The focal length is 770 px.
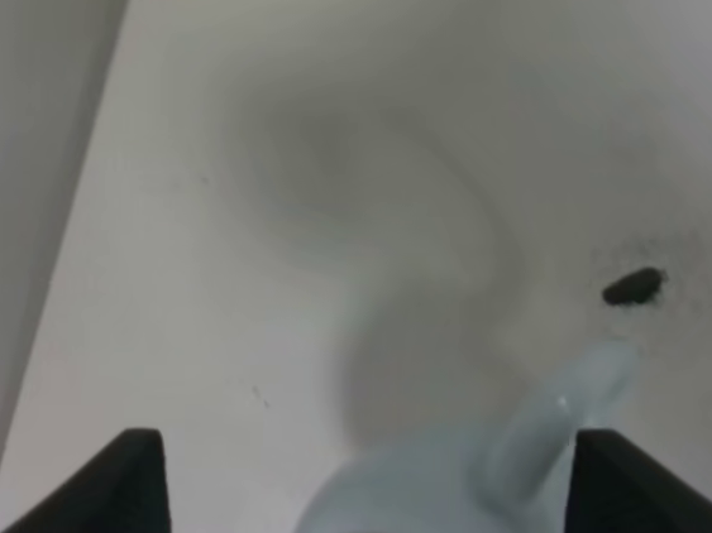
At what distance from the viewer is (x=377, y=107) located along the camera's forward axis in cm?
21.3

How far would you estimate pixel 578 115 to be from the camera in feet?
0.597

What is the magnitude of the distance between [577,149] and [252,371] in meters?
0.129

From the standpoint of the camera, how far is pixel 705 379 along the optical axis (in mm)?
176

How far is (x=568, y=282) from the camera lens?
0.189 metres

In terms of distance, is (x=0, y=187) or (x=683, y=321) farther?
(x=0, y=187)

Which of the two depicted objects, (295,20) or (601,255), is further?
(295,20)

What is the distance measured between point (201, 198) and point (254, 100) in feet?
0.131

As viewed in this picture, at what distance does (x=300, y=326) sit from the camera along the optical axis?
240 millimetres

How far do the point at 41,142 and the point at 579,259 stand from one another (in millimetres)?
228

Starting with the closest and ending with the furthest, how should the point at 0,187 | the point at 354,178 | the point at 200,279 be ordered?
1. the point at 354,178
2. the point at 200,279
3. the point at 0,187

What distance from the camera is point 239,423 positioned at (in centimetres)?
26.1

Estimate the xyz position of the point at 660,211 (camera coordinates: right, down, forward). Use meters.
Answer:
(0.068, -0.012, 0.174)

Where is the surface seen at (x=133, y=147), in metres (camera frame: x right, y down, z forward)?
(-0.079, -0.042, 0.272)

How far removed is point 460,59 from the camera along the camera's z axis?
0.646 ft

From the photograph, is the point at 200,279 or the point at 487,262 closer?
the point at 487,262

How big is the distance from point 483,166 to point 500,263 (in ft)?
0.083

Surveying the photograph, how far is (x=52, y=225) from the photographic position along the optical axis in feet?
1.067

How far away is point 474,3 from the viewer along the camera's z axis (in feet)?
0.633

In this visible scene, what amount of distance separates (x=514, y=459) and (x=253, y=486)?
0.320 ft

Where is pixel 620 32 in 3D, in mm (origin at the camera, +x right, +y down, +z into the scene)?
(59, -53, 174)

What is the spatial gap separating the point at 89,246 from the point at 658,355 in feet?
0.682

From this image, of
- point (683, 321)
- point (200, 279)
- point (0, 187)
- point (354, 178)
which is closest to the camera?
point (683, 321)
